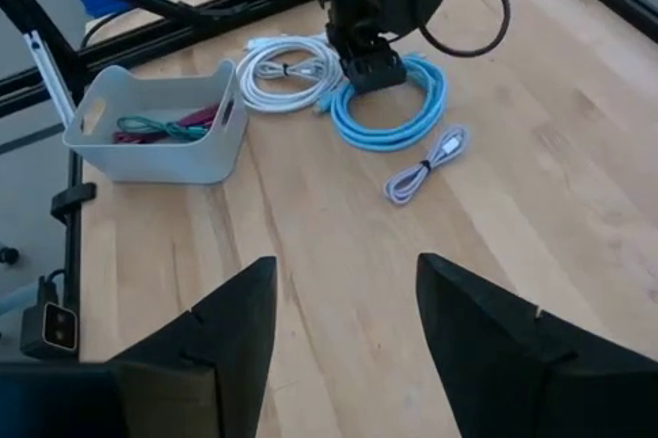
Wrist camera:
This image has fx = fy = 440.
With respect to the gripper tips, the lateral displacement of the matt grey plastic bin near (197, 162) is 13.1 cm left.
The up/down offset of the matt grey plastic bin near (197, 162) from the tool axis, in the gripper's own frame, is 8.2 cm down.
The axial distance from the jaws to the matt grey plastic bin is 38.3 cm.
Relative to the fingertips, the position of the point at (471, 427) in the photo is lower.
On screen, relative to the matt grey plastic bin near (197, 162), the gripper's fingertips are lower.
